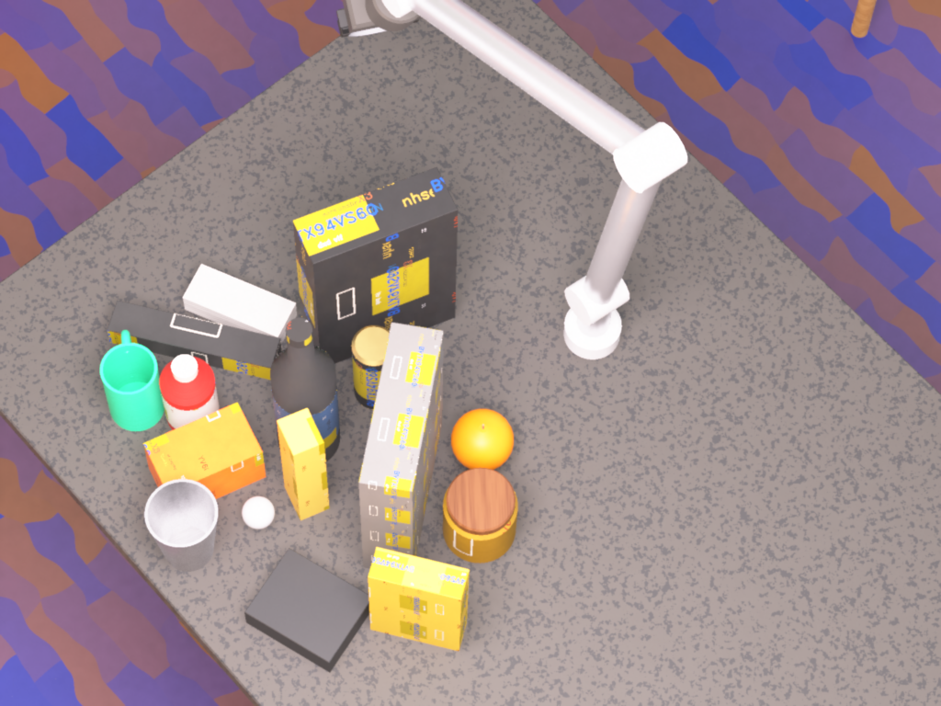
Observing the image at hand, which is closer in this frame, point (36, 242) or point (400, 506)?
point (400, 506)

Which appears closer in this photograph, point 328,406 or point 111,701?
point 328,406

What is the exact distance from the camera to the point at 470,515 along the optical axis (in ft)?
10.293

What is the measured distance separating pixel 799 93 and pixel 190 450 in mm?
1584

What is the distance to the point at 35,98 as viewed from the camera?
437.6 cm

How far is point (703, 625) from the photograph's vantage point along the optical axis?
10.466 feet

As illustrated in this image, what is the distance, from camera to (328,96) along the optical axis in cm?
349.2

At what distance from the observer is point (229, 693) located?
12.963 ft

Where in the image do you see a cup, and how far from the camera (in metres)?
(183, 523), 3.220 metres

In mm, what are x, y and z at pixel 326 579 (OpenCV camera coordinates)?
(-168, 265, 3167)

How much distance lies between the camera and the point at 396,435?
300.2 cm

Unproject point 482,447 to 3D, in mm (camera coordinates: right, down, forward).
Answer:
(15, 112, 3214)

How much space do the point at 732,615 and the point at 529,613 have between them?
0.240 meters

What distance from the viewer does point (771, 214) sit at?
4307mm

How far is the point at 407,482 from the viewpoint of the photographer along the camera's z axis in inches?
117.24

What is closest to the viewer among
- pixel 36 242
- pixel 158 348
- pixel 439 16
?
pixel 439 16

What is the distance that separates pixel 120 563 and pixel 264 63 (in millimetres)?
889

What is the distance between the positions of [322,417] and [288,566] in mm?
181
